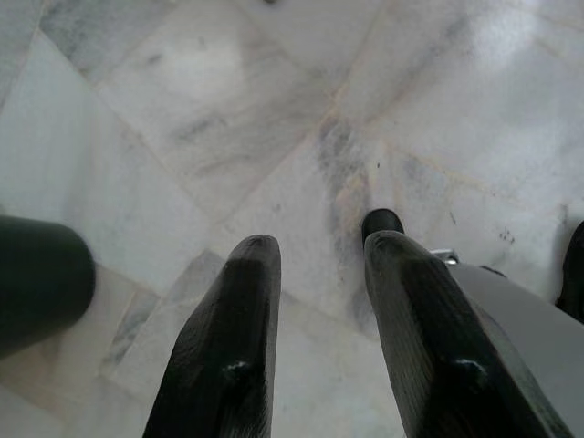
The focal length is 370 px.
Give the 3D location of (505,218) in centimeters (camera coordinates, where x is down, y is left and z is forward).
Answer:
(0.1, -35.9, 61.4)

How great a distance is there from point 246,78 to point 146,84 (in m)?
0.205

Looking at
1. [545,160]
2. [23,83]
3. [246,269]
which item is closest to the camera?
[246,269]

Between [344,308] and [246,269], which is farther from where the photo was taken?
[344,308]

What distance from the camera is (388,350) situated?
0.277 feet

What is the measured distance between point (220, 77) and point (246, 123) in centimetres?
10.6

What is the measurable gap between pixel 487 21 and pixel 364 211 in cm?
39.7

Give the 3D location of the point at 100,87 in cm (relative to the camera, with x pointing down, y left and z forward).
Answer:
(-26.4, 38.8, 73.6)

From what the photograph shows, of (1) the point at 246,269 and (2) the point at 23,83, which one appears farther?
(2) the point at 23,83

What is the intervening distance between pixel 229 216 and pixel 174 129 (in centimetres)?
20.4

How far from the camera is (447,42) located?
64.3 centimetres

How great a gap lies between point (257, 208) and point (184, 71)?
0.305 meters

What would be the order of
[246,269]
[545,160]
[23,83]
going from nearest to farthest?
1. [246,269]
2. [545,160]
3. [23,83]

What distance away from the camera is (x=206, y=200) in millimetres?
698

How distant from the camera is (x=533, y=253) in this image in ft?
1.990

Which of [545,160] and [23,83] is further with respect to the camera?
[23,83]

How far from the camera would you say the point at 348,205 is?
652 millimetres

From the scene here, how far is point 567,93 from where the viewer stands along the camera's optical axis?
2.022ft

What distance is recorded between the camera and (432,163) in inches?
25.03

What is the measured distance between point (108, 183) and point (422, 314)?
77.9 cm

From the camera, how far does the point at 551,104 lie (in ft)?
2.029

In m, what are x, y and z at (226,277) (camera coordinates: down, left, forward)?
(0.012, 0.013, 0.073)

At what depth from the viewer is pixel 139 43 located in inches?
28.55
